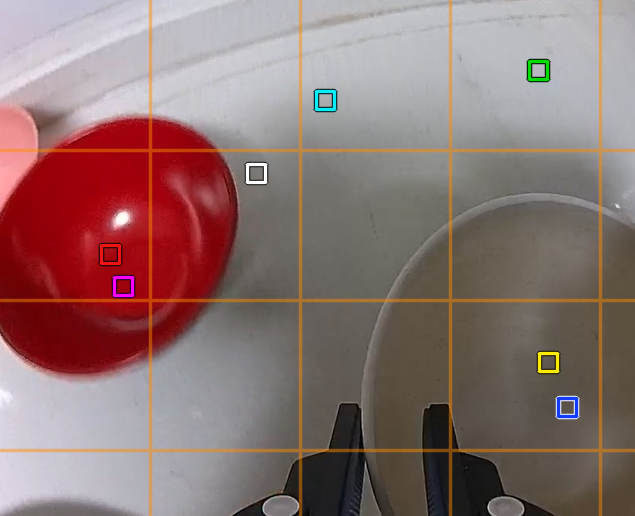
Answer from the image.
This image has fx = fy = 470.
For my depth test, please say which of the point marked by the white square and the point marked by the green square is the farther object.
the point marked by the green square
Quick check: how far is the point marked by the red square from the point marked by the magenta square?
1.9 cm
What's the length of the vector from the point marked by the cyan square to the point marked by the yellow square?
21.6 cm
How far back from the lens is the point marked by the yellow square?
14.6 cm
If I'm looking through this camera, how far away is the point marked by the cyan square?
29.4 cm
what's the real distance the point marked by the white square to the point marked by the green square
22.9 cm
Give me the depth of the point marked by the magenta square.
22.3 cm
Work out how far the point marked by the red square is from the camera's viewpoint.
22.8 cm
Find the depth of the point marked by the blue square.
14.2 cm
